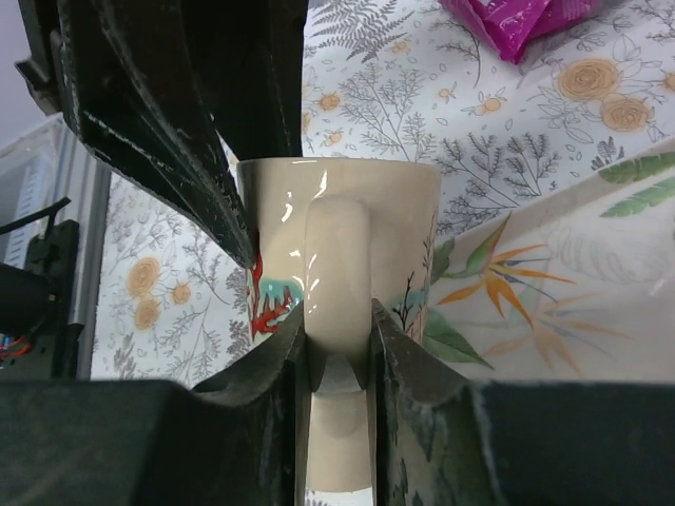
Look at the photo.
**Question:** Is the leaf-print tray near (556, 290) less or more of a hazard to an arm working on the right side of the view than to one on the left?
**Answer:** more

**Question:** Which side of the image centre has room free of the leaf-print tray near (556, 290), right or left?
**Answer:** left

